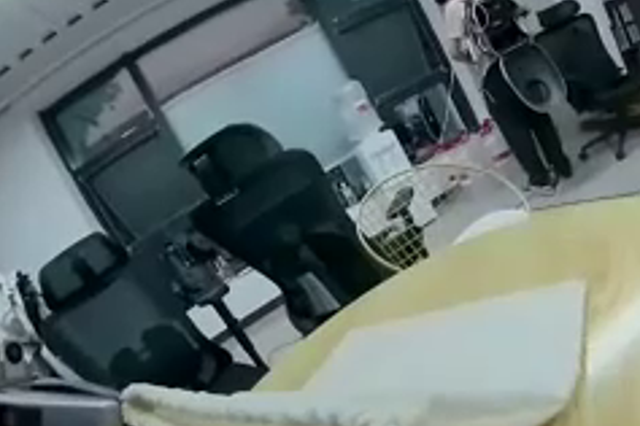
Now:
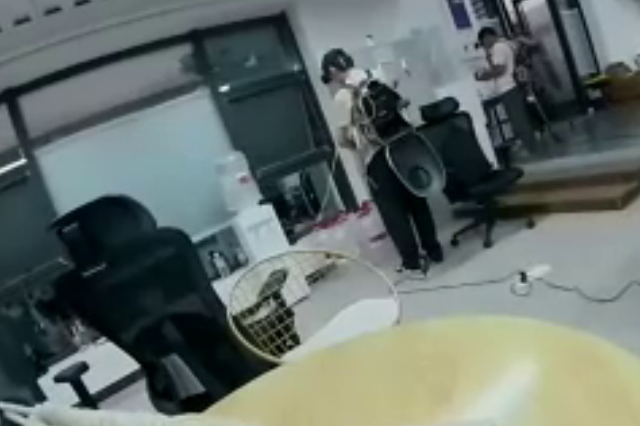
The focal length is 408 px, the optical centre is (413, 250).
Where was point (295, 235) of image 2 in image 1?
[418, 160]
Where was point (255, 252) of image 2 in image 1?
[380, 176]
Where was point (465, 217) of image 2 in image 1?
[594, 129]
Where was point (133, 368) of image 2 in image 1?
[274, 294]
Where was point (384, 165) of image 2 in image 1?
[500, 80]
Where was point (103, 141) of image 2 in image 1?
[222, 89]
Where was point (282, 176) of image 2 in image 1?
[399, 103]
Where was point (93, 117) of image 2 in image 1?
[210, 67]
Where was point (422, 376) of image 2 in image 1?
[572, 261]
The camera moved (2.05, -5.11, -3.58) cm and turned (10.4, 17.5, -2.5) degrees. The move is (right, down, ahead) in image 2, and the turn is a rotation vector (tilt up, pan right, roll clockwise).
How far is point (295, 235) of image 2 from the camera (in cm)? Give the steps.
Same point in image 1: (418, 160)
Lens distortion: small
Without the rotation = (418, 160) rotated by (-10.4, -17.5, 2.5) degrees = (293, 231)
Shift in y = 231 - 235 = -4 px, too small to triangulate
Depth ≈ 386.7 cm
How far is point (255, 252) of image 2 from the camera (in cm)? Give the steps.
Same point in image 1: (380, 176)
Lens distortion: small
Without the rotation = (380, 176) rotated by (-10.4, -17.5, 2.5) degrees = (251, 244)
Shift in y = 244 - 252 = -8 px, too small to triangulate
Depth ≈ 312.7 cm
